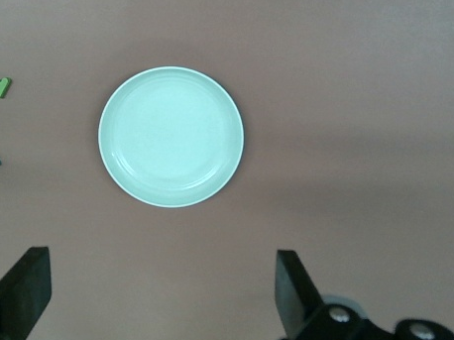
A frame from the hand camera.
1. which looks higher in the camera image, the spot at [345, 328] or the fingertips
the fingertips
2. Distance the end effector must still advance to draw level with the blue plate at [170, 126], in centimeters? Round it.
38
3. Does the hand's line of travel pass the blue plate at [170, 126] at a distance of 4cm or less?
yes
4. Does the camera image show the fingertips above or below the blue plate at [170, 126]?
below
